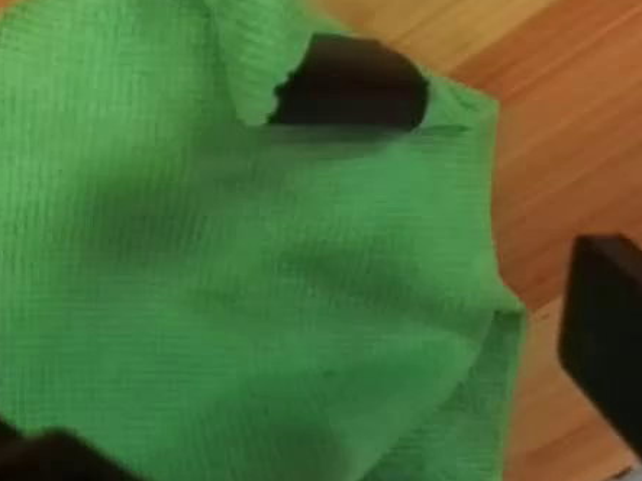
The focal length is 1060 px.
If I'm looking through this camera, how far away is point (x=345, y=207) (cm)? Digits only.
21
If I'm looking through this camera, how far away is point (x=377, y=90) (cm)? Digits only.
20
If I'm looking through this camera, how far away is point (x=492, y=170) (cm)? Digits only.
24
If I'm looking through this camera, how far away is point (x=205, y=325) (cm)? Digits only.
21
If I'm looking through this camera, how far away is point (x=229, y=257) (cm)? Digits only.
21
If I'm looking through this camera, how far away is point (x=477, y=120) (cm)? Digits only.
22
